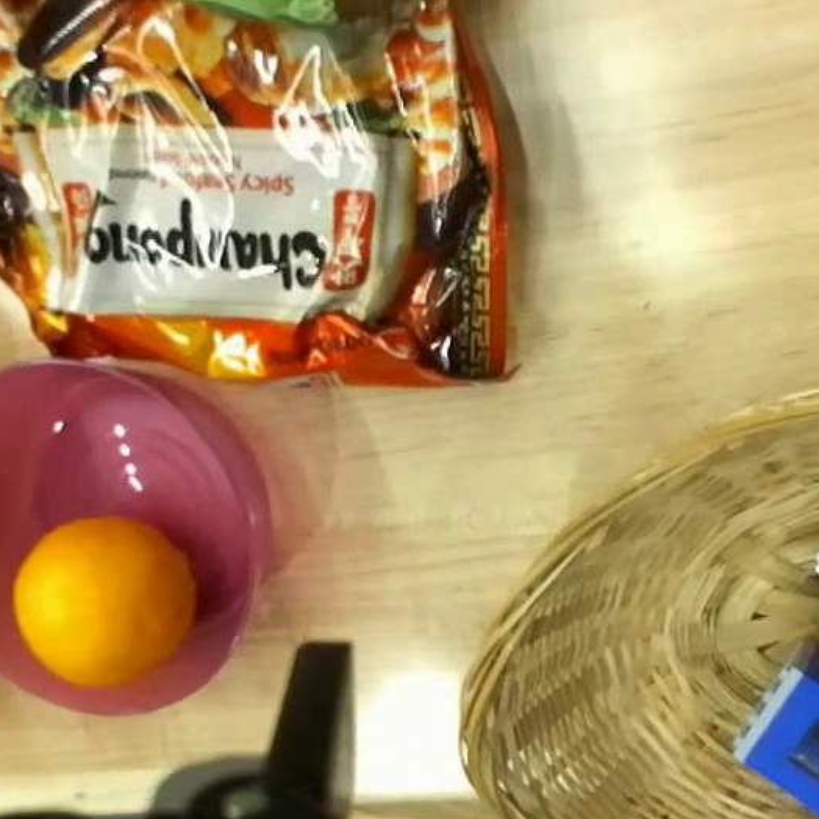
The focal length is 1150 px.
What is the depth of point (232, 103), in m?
0.315
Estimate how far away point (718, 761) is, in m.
0.366
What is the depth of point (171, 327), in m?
0.344
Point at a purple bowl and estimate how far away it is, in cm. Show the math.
Position in the image: (72, 441)
Opposite edges: (95, 364), (105, 713)
Size in pixels = √((105 − 95)² + (713 − 364)²) = 349 px
Real size ≈ 11.7 cm
Distance from the camera = focal length × real size / size in pixels = 1150 × 11.7 / 349 = 38.6 cm
